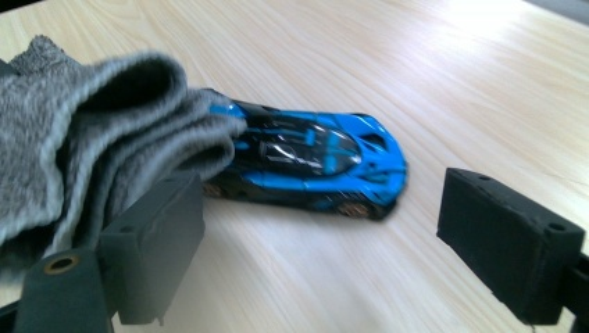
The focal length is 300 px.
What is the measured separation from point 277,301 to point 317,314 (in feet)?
0.072

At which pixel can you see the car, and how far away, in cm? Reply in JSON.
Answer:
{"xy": [313, 163], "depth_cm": 17.9}

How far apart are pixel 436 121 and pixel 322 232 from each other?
12.7cm

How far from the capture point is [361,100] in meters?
0.244

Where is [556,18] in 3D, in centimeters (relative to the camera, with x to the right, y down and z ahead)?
(26.2, -14.7, 30.0)

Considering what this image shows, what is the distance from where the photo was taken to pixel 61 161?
107mm

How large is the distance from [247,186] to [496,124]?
0.190m

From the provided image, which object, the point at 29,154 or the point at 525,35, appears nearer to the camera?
the point at 29,154

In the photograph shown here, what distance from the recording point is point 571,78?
251mm

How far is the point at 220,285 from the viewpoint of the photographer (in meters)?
0.167

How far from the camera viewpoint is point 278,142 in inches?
7.11

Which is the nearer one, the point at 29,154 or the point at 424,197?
the point at 29,154

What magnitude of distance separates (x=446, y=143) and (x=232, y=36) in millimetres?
223

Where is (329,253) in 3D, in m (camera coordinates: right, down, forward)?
(0.021, 0.051, 0.175)

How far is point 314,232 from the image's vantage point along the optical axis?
7.18 inches

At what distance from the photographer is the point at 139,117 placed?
0.123 m

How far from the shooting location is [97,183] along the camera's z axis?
0.389 feet

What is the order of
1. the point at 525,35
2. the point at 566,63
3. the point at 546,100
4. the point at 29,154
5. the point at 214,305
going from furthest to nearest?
1. the point at 525,35
2. the point at 566,63
3. the point at 546,100
4. the point at 214,305
5. the point at 29,154
